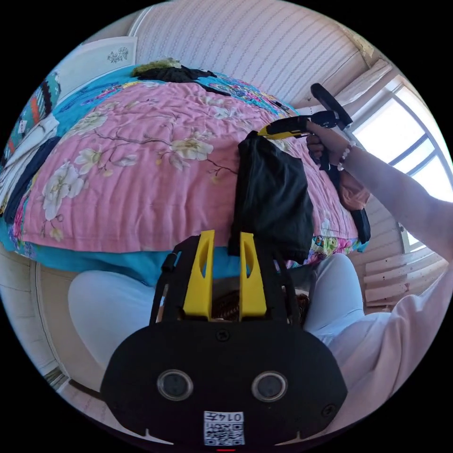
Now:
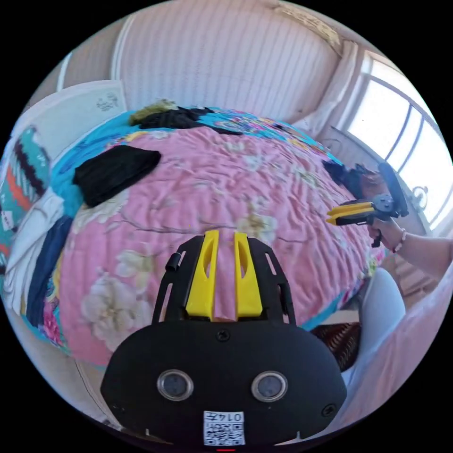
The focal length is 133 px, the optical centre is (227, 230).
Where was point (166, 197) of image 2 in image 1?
[130, 122]
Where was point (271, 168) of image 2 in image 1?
[239, 122]
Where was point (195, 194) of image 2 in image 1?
[152, 120]
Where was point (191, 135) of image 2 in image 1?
[177, 87]
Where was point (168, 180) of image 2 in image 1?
[138, 113]
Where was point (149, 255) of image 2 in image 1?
[99, 152]
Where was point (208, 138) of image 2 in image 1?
[192, 90]
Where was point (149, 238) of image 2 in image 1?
[104, 142]
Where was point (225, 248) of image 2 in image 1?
[153, 153]
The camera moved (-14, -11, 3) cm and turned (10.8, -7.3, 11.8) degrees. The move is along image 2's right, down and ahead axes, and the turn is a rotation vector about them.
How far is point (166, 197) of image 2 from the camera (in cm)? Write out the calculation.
Match in image 1: (130, 122)
Lens distortion: too large to triangulate
Depth by eye ≈ 26.5 cm
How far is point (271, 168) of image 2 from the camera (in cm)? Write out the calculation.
Match in image 1: (239, 122)
Lens distortion: too large to triangulate
Depth by eye ≈ 44.2 cm
